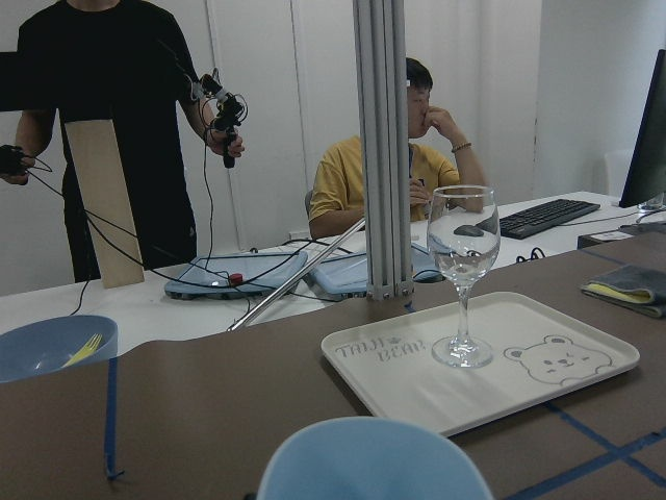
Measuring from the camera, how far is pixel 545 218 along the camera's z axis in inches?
58.64

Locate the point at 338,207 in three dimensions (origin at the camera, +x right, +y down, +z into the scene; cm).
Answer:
(1.7, -15.0, 161.8)

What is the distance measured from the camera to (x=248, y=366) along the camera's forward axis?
0.641m

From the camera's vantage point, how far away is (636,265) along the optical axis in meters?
0.929

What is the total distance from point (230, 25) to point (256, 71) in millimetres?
230

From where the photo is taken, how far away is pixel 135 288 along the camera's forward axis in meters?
1.218

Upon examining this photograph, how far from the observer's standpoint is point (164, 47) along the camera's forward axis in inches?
53.94

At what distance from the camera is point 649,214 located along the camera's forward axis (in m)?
1.329

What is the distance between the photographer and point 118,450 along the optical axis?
0.488m

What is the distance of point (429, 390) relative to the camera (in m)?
0.555

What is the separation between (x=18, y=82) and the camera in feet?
3.889

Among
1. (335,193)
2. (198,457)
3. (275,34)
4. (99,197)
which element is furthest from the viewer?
(275,34)

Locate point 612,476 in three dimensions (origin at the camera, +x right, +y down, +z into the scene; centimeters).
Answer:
(24.0, 19.3, 41.5)

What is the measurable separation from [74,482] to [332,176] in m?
1.299

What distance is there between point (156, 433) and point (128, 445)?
0.095 feet

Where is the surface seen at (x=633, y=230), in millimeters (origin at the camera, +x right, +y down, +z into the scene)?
(794, -58, 1279)

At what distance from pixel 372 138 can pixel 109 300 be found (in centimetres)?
79.1

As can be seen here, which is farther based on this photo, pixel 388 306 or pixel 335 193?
pixel 335 193

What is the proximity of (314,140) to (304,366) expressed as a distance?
2.075m

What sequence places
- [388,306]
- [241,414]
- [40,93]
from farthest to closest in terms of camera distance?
[40,93]
[388,306]
[241,414]

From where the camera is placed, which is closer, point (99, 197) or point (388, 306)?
point (388, 306)

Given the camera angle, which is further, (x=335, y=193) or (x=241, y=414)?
(x=335, y=193)

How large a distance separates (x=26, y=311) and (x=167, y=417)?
79.1 cm
